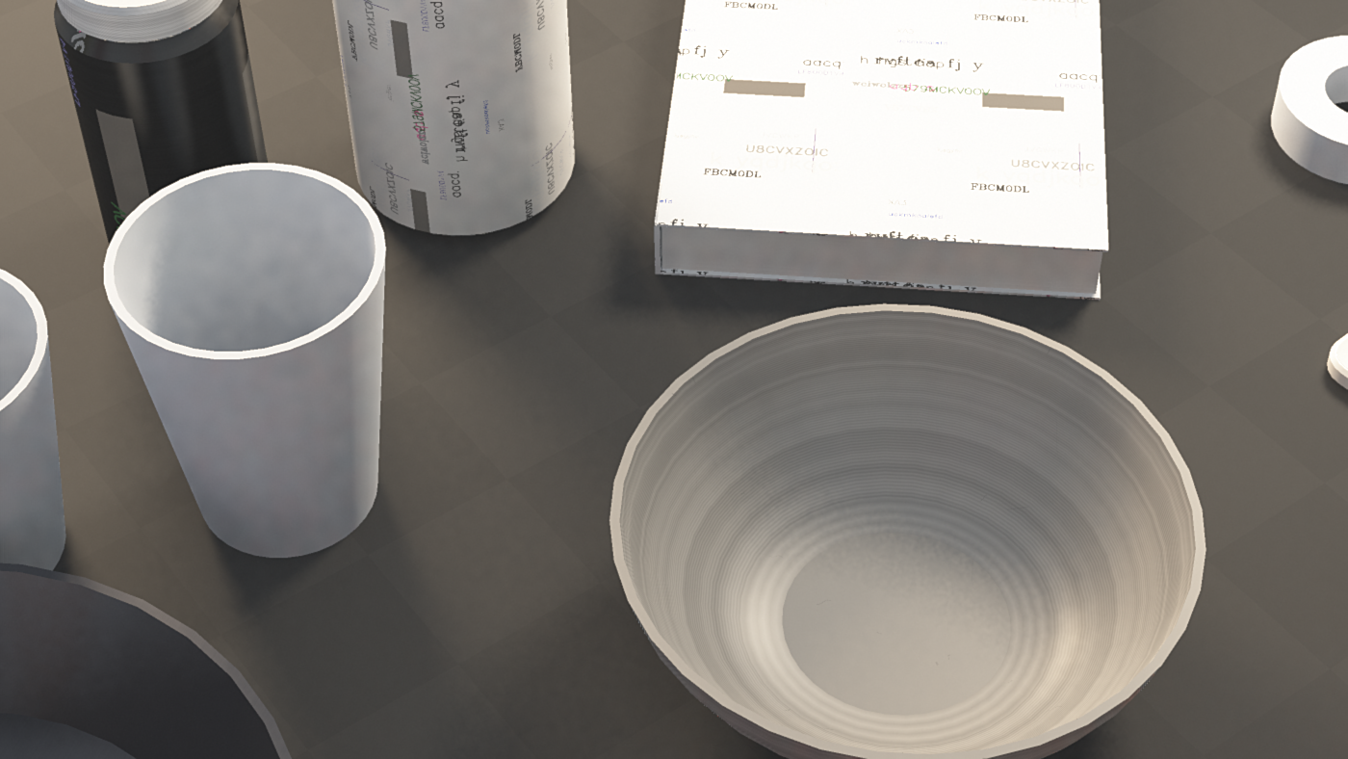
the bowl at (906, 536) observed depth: 0.82 m
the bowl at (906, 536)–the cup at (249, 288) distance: 0.23 m
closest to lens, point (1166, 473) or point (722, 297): point (1166, 473)
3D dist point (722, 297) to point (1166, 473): 0.19 m
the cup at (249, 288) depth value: 0.82 m
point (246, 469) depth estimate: 0.78 m
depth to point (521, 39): 0.86 m
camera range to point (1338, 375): 0.86 m
